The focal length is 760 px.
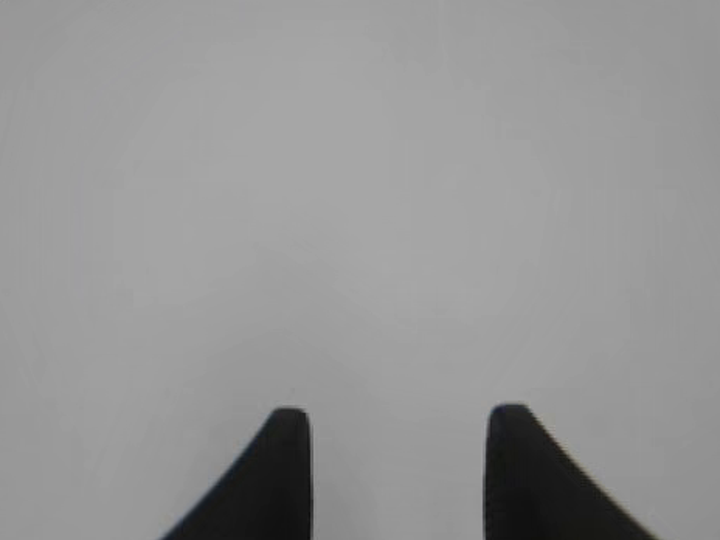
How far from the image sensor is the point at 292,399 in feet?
1.27

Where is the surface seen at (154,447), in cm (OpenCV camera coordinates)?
(-9.8, 8.5, 37.3)

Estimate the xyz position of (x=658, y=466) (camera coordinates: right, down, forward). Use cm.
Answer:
(13.8, 9.0, 35.5)

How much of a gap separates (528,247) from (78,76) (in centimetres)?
35.9

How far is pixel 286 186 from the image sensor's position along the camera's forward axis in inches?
19.15

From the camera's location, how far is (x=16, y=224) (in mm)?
475

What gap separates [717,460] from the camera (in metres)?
0.35

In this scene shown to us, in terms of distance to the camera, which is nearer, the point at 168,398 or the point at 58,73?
the point at 168,398

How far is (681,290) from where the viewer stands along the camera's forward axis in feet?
1.38

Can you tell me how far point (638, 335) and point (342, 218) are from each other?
18.3 centimetres

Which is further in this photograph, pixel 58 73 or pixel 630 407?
pixel 58 73

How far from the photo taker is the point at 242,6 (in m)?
0.63

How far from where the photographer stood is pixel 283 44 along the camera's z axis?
592 millimetres

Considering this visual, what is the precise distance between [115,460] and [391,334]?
0.487 ft

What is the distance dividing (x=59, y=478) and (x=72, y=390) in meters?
0.05

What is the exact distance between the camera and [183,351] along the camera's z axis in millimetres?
408

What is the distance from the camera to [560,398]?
0.38 m

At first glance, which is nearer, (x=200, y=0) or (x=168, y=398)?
(x=168, y=398)

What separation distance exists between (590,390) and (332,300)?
0.472 ft

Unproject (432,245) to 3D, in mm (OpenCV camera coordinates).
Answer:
(43, -14, 448)

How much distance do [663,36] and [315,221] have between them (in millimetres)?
320
